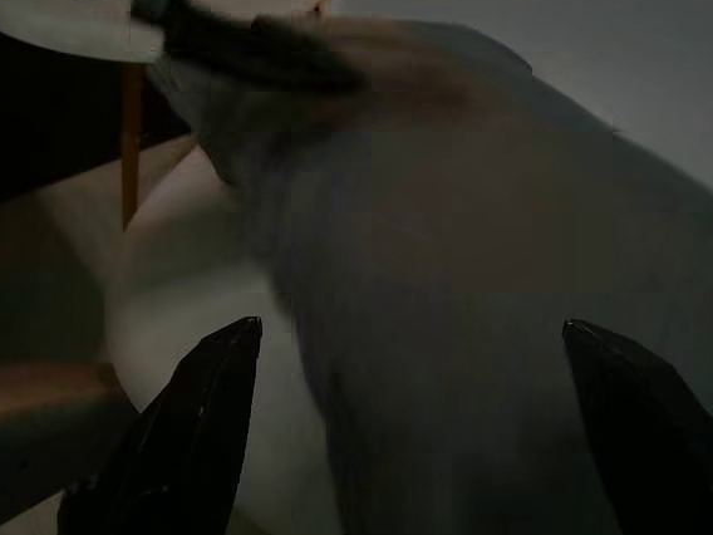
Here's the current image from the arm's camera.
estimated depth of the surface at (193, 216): 37.3 cm
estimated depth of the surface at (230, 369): 8.9 cm
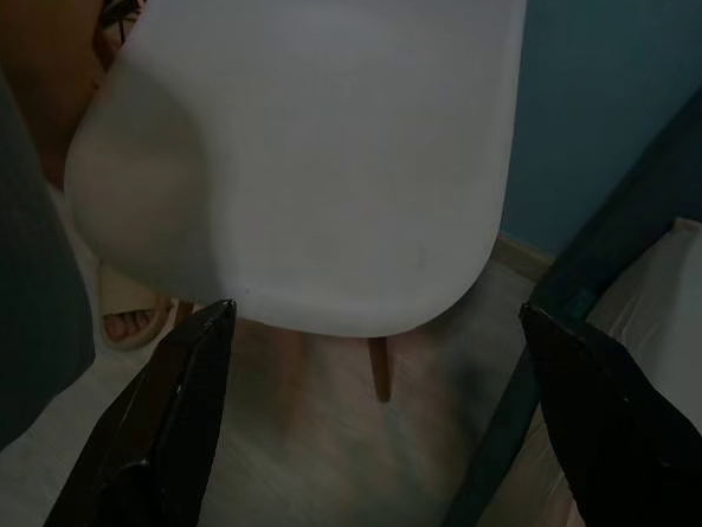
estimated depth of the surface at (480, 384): 84.8 cm
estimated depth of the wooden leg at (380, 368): 78.7 cm
